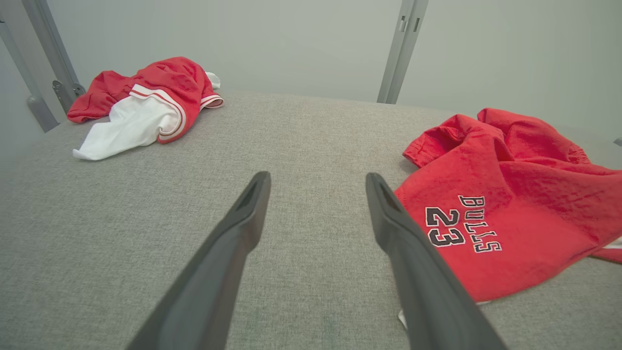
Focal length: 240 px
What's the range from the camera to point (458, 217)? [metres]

The depth is 0.213 m.

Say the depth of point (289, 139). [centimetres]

The depth is 30.4 cm.

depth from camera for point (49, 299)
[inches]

The depth is 5.9 in.

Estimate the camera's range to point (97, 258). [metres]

Looks like 0.172 m.

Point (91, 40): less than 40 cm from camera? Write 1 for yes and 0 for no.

0

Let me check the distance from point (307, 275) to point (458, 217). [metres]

About 0.146 m.

